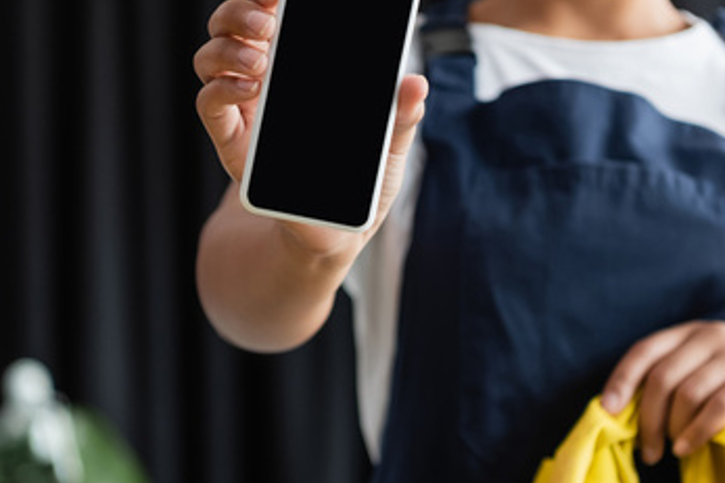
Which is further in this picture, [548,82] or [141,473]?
[141,473]

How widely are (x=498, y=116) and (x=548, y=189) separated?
0.06m

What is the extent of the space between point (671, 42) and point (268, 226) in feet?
1.12

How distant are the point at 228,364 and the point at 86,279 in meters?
0.46

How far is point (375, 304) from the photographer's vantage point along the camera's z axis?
3.07 feet

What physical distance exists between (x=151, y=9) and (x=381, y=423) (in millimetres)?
3360

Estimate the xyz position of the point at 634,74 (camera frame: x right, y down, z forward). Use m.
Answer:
(0.18, -0.11, 0.96)

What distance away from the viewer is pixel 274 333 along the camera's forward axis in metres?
0.84

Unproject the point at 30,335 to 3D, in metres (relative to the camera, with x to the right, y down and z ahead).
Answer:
(-0.94, 0.26, 4.13)

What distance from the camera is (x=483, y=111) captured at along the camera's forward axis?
925 millimetres

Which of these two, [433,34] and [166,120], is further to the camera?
[166,120]

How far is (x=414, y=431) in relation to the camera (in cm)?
88

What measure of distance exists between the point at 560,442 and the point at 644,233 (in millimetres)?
135

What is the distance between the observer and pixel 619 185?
0.90 meters

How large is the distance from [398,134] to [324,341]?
3408 mm

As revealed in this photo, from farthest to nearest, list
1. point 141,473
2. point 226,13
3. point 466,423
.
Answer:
point 141,473 → point 466,423 → point 226,13

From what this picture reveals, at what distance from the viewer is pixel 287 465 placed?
403 centimetres

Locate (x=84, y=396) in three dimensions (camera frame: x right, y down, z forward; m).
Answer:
(-0.77, 0.43, 4.09)

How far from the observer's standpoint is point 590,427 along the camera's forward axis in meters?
0.80

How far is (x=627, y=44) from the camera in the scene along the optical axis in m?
0.97

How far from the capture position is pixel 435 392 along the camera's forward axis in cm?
88

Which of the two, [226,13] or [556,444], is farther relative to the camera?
[556,444]

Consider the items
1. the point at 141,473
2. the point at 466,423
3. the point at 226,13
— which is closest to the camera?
the point at 226,13
